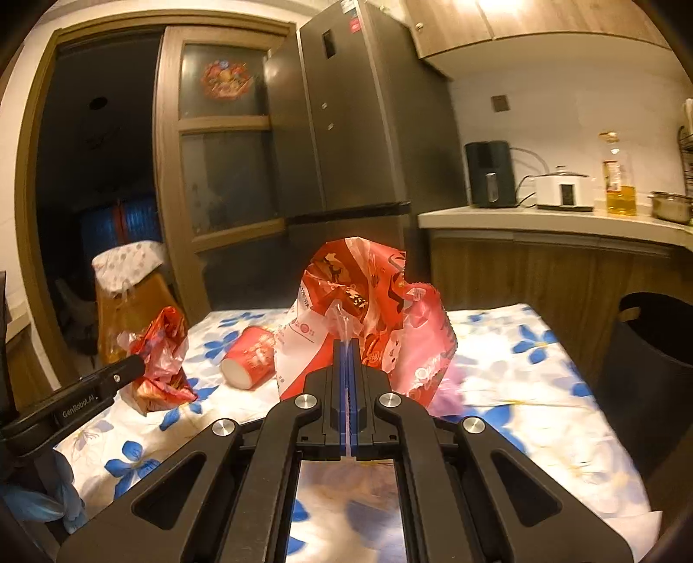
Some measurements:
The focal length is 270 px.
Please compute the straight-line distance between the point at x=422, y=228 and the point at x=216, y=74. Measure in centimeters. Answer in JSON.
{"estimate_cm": 132.8}

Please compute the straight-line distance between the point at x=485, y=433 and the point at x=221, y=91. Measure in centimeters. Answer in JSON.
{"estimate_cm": 159.2}

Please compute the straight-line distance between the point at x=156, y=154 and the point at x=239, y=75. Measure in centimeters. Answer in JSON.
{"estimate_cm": 66.8}

